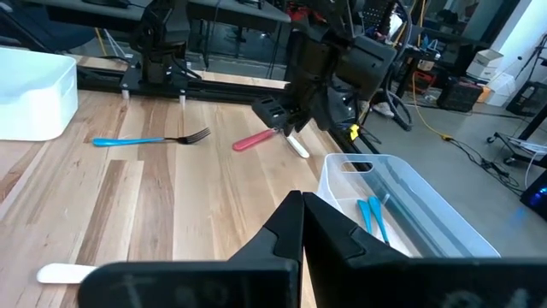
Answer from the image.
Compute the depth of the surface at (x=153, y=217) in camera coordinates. 328 millimetres
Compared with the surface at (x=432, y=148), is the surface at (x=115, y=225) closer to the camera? yes
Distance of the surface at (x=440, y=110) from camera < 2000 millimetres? no
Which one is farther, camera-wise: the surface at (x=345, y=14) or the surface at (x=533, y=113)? the surface at (x=533, y=113)
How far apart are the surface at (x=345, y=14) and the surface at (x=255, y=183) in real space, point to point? 264 millimetres
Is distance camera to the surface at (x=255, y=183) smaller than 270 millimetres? no
